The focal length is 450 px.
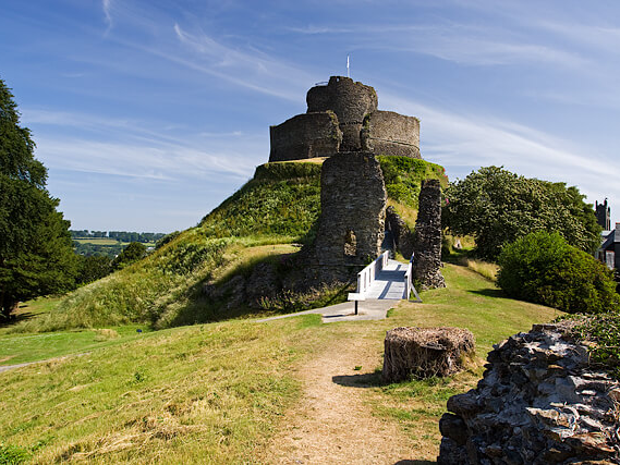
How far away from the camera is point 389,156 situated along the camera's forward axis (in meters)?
42.4

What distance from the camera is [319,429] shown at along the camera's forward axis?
585 centimetres

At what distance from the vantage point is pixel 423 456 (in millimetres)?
5026

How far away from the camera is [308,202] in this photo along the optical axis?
112 ft

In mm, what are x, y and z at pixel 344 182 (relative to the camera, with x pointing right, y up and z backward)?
(1517, 2179, -19472)

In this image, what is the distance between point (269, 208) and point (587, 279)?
2244cm

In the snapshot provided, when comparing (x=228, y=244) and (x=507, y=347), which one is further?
(x=228, y=244)

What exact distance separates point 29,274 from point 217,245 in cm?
1124

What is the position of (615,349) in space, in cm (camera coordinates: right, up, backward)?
(259, -99, -376)

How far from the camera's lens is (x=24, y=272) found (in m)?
27.4

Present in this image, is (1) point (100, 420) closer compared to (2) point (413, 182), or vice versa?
(1) point (100, 420)

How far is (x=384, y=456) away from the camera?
5074 millimetres

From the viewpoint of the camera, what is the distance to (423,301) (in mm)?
15166

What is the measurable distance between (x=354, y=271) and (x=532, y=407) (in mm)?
15389

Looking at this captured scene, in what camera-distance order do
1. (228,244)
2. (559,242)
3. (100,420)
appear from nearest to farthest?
(100,420), (559,242), (228,244)

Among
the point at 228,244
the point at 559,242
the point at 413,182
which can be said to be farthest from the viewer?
the point at 413,182

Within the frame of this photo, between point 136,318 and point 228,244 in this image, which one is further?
point 228,244

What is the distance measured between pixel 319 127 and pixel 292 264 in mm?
21442

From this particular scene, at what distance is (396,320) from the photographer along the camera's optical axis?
12072mm

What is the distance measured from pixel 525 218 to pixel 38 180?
92.3 ft

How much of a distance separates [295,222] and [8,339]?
59.2 ft

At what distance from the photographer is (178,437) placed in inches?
227

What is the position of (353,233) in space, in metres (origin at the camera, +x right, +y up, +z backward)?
(1.90, -0.04, -19.51)
